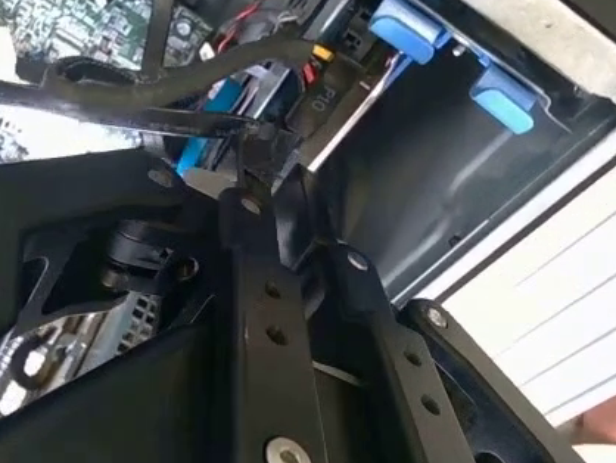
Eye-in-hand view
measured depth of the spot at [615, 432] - 0.58 m.
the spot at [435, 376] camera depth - 0.09 m.
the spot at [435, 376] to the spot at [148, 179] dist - 0.06 m.
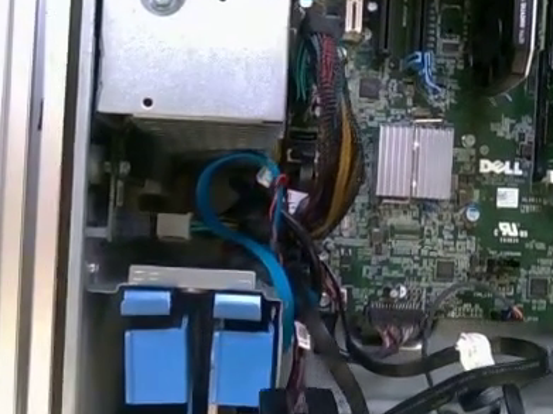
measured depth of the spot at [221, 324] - 0.20 m.
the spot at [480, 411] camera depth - 0.35 m.
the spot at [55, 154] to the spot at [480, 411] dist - 0.31 m.
